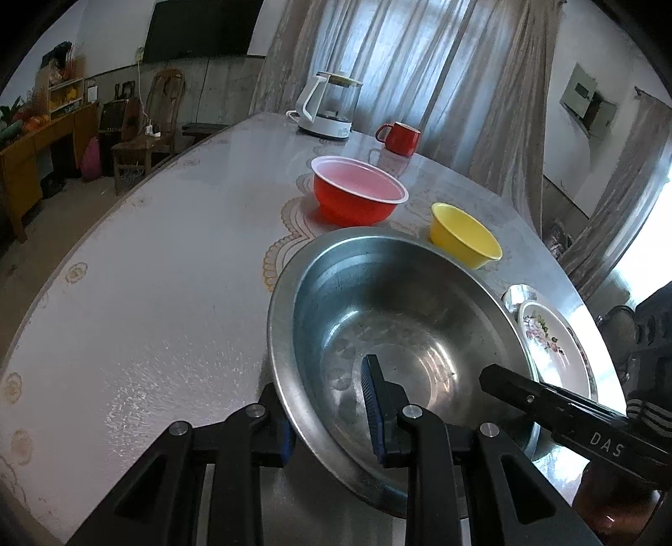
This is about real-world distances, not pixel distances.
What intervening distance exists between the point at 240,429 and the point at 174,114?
89.82 inches

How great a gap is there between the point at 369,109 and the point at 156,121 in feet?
5.480

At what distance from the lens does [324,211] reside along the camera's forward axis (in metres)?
0.276

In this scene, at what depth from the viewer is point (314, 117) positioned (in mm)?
492

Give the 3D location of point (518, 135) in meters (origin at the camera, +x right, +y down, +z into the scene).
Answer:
(1.338, -1.139, 1.233)

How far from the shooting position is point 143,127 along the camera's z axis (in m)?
1.315

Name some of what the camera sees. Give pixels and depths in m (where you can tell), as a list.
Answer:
- steel basin [403,336]: 0.178 m
- red bowl [359,191]
- desk [160,303]: 0.155 m
- yellow bowl [464,235]

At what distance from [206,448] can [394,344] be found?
0.138m

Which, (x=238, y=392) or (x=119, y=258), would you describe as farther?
(x=119, y=258)

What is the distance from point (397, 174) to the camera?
1.612ft

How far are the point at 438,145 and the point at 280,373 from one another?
6.512 ft

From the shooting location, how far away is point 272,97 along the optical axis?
1372mm

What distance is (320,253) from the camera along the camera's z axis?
13.0cm

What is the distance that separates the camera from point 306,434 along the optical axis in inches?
2.81

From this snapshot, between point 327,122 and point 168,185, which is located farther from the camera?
point 327,122

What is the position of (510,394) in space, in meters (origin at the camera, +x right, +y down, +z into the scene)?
(0.101, 0.058, 0.114)

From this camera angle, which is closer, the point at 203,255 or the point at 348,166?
the point at 203,255

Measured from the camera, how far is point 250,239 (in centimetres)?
22.5
